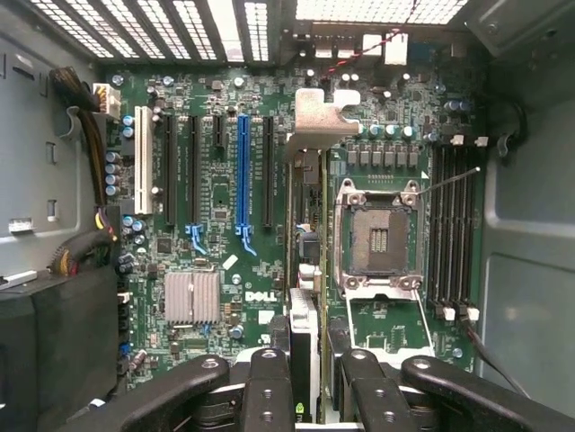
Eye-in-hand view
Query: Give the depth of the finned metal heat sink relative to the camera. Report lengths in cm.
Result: 29.4 cm
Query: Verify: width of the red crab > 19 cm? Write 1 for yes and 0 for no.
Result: not visible
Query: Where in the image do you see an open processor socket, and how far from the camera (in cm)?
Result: column 377, row 238, 30.2 cm
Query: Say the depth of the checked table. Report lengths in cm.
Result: not found
